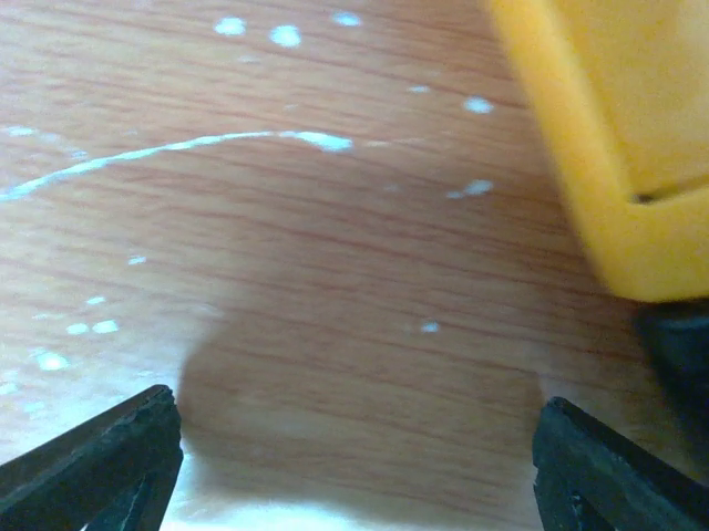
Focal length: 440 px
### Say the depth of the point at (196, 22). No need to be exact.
95 mm.

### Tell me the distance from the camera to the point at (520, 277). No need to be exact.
95 mm.

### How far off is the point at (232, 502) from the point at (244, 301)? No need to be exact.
47 mm.

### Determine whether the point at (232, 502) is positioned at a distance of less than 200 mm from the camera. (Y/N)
Y.

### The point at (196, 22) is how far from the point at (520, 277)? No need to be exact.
91 mm.

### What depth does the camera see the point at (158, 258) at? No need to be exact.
98 mm.

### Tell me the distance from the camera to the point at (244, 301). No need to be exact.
97 mm.

